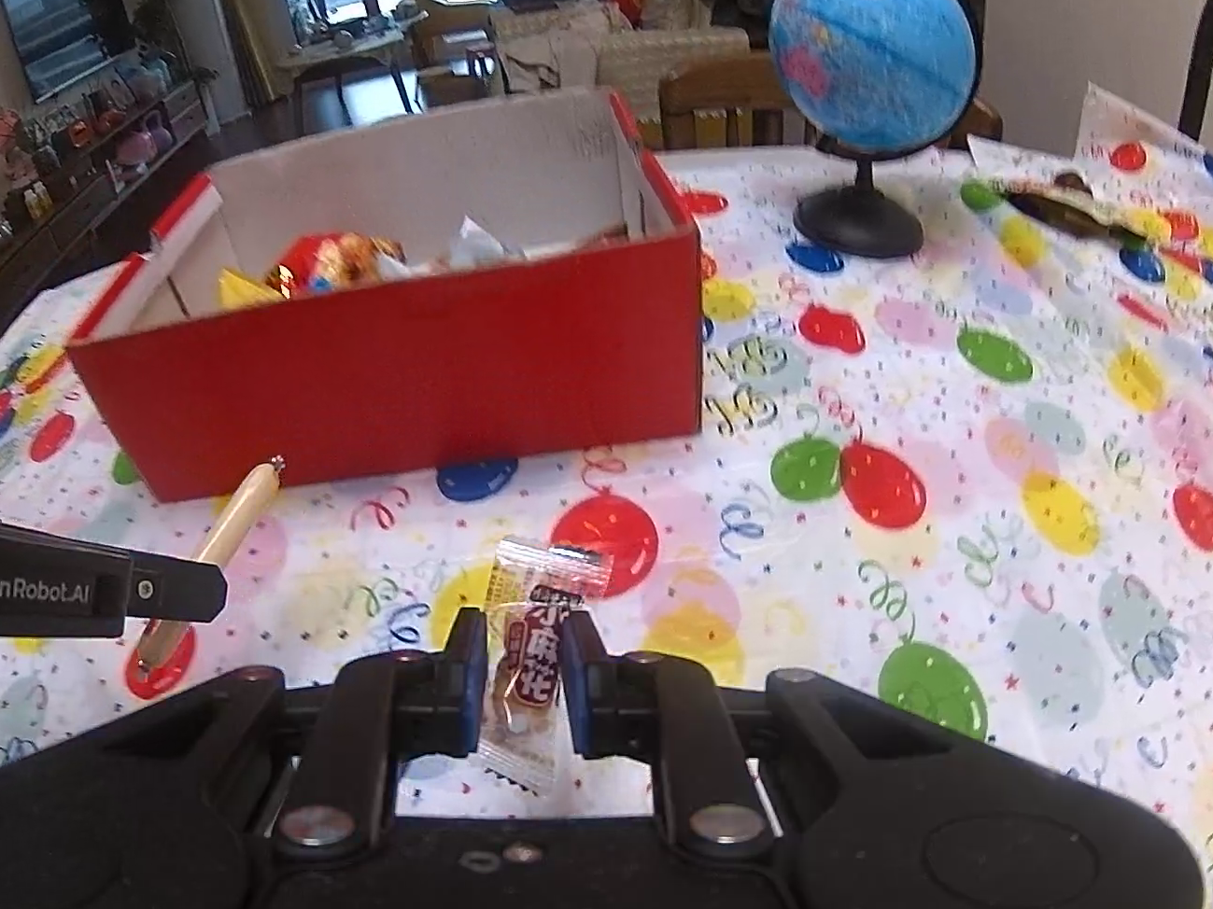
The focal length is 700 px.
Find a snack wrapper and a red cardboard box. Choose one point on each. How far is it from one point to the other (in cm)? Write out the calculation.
Snack wrapper: at (537, 583), depth ≈ 15.2 cm
Red cardboard box: at (578, 347), depth ≈ 27.4 cm
Difference in the image plane ≈ 7.5 cm
Depth difference = 27.4 - 15.2 = 12.2 cm
Distance = √(difference in the image plane² + depth difference²) = √(7.5² + 12.2²) = 14.3 cm
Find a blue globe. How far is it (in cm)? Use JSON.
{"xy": [868, 35], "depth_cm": 30.1}
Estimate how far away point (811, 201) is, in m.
0.456
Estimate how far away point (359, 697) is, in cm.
8.4
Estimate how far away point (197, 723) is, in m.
0.077
